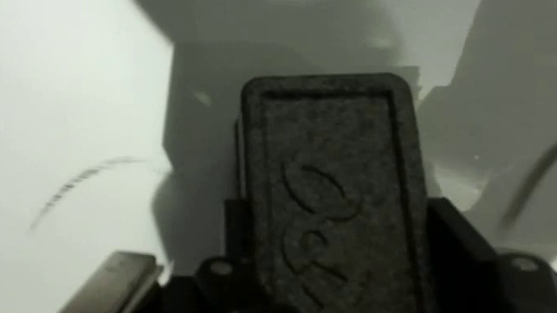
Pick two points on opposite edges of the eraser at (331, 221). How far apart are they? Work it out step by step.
Real size ≈ 4.6 cm
Edge pixels: (250, 234), (425, 207)
Size in pixels = √((425 − 250)² + (234 − 207)²) = 177 px
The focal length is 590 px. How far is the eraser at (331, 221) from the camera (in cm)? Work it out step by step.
Depth = focal length × real size ÷ size in pixels = 590 × 4.6 ÷ 177 = 15.3 cm
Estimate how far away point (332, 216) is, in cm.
15.2
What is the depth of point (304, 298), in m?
0.145
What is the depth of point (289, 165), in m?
0.158
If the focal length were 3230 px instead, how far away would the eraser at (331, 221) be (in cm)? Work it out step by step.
Depth = focal length × real size ÷ size in pixels = 3230 × 4.6 ÷ 177 = 83.9 cm
